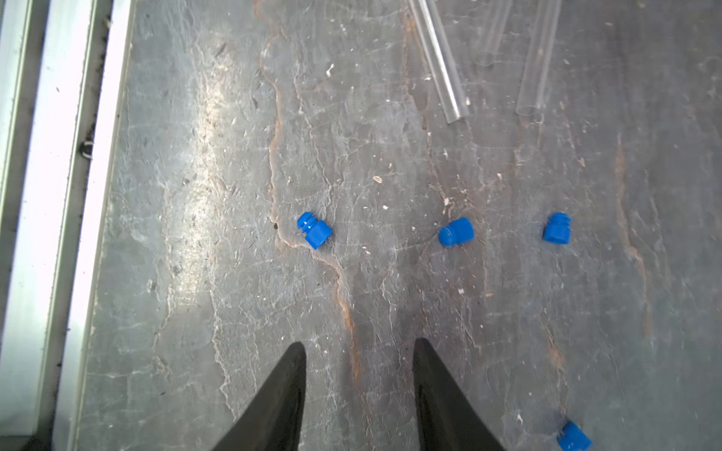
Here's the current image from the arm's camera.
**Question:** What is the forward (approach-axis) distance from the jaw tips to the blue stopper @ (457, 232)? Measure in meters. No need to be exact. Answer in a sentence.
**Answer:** The gripper's remaining advance to be level with the blue stopper @ (457, 232) is 0.09 m.

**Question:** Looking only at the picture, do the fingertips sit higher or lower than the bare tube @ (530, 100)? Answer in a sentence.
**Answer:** In the picture, the fingertips appear lower than the bare tube @ (530, 100).

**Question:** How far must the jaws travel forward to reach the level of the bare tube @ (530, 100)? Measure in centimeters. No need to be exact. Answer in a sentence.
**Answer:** Counting only the direction the gripper points, the bare tube @ (530, 100) is ahead of the jaw tips by 15 cm.

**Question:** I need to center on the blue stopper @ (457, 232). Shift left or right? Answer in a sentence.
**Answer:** To grasp the blue stopper @ (457, 232), the jaws have to slide right.

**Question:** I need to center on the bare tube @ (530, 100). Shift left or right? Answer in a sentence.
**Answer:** Aligning the TCP with the bare tube @ (530, 100) requires a shift to the right.

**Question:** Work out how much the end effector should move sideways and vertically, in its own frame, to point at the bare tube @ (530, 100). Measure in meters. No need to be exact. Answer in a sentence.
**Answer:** To line the gripper up with the bare tube @ (530, 100) in its own frame, it should move 0.14 m to the right and 0.08 m up.

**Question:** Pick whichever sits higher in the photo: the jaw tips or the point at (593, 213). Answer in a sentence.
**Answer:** In the photo, the point at (593, 213) appears higher than the jaw tips.

